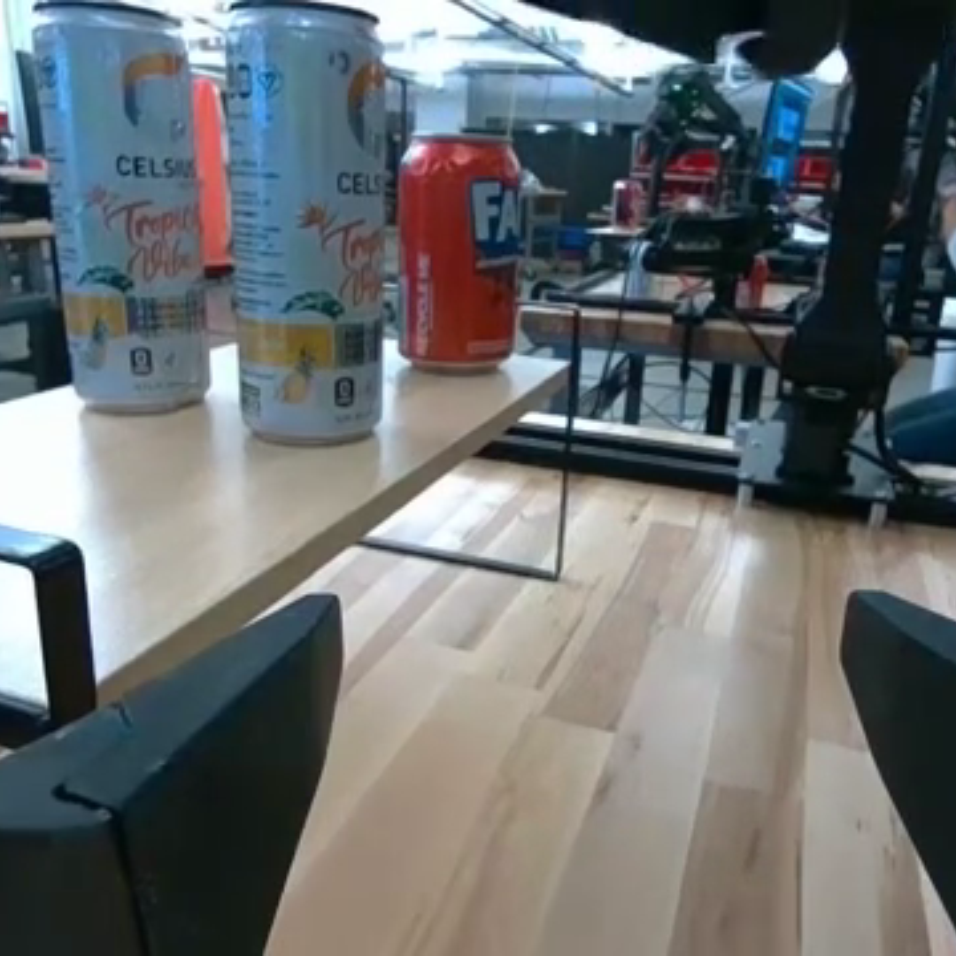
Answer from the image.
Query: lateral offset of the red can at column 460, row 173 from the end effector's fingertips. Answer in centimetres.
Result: Left by 4.3 centimetres.
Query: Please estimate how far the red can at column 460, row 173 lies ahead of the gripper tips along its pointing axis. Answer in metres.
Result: 0.362 metres.
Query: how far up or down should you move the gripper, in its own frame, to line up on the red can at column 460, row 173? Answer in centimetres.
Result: Up by 5.5 centimetres.
